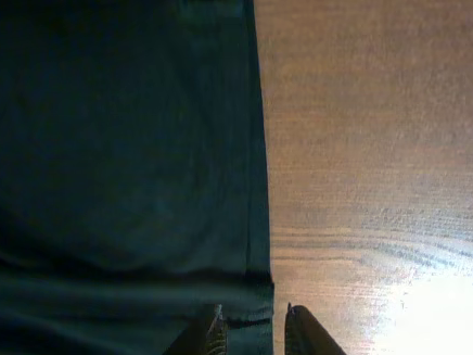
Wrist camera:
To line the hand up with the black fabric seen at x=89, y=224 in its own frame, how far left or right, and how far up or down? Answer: It's 135 mm left and 70 mm down in the gripper's frame.
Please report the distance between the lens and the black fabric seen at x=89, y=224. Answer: That's 286 mm.
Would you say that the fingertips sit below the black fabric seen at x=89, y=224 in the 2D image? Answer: Yes.
